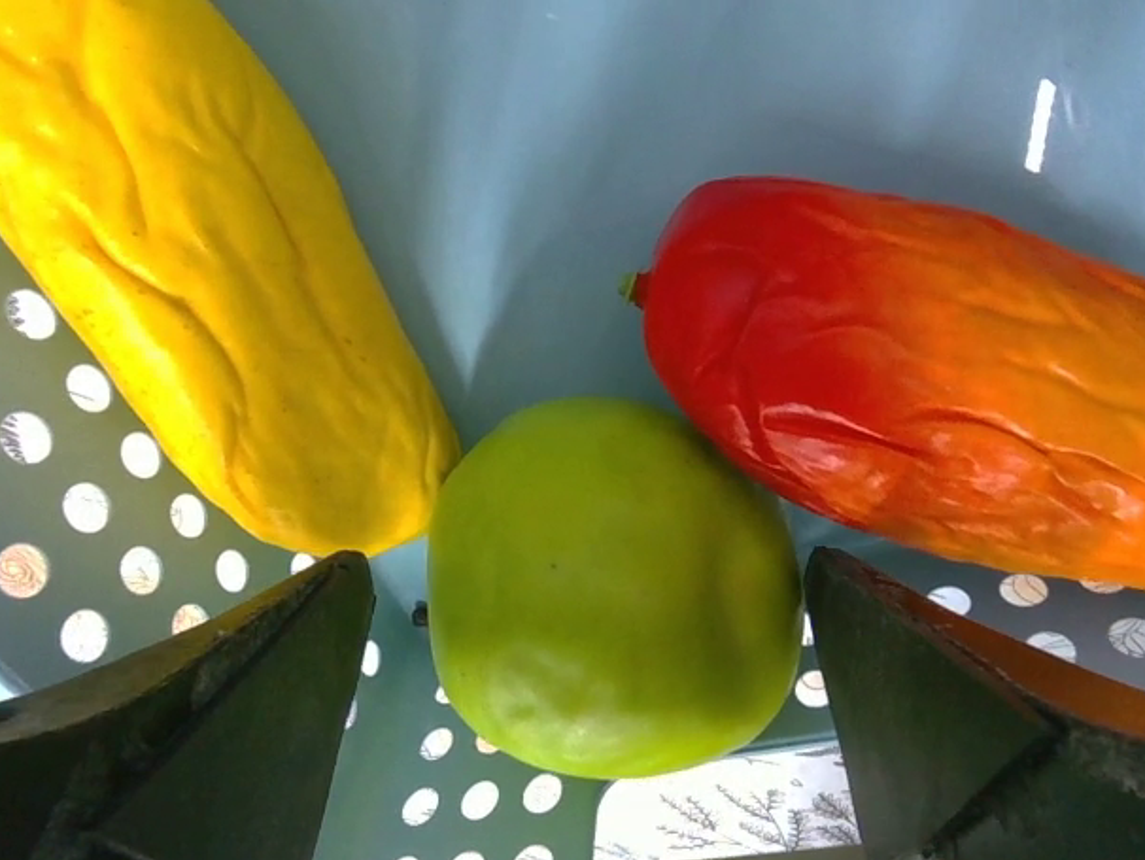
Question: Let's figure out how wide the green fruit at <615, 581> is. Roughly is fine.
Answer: Roughly 0.06 meters

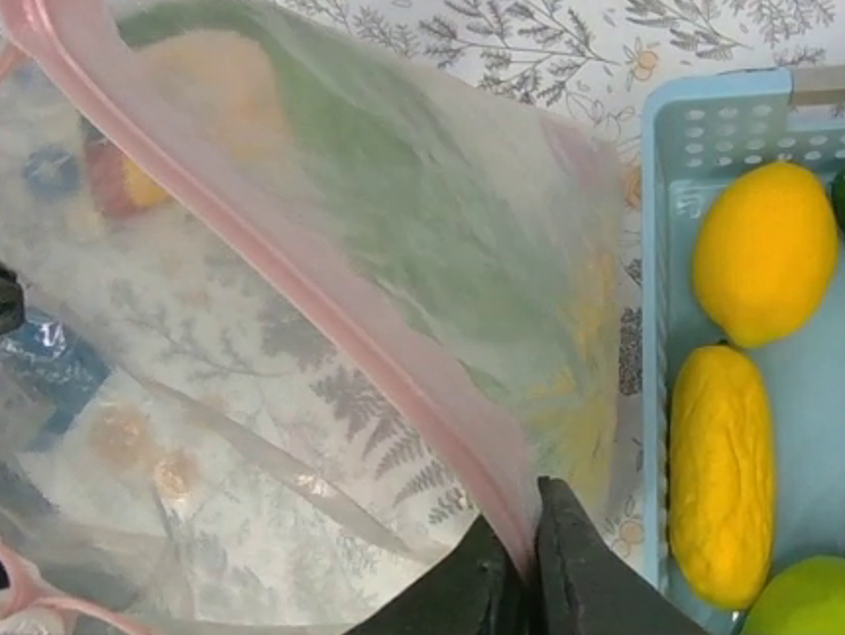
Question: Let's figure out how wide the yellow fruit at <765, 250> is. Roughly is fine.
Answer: Roughly 0.08 meters

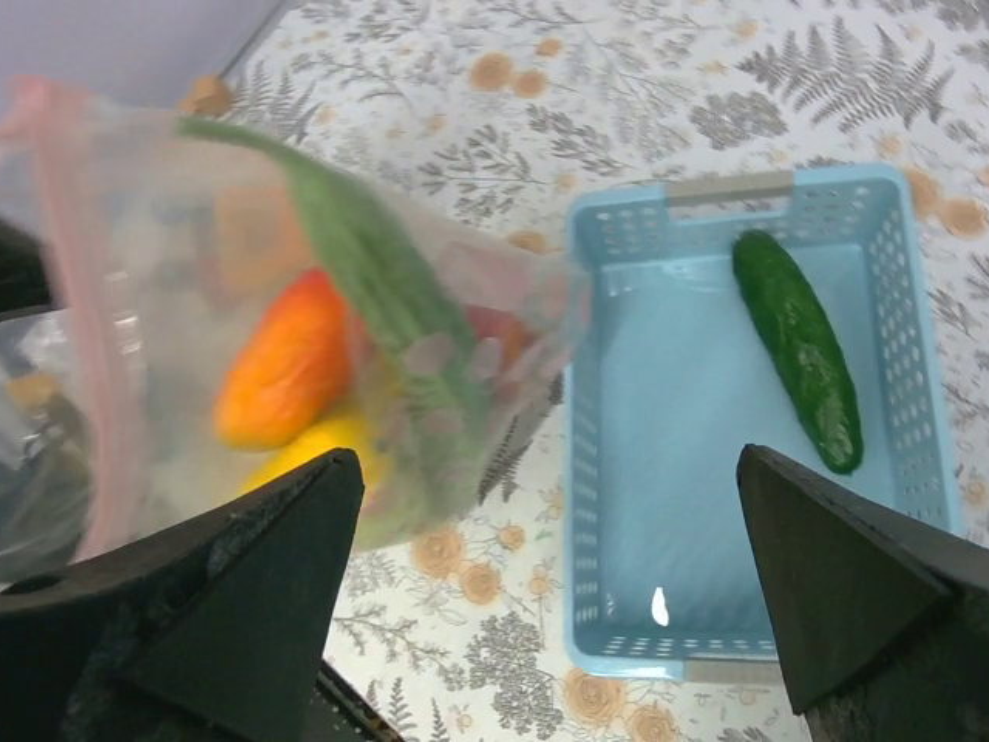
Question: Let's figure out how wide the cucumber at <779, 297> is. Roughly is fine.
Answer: Roughly 0.04 meters

